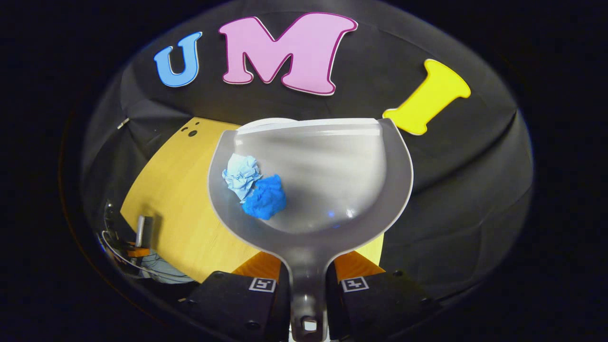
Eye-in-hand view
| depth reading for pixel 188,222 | 28.1 cm |
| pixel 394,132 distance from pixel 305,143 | 10.3 cm |
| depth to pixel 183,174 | 36.0 cm |
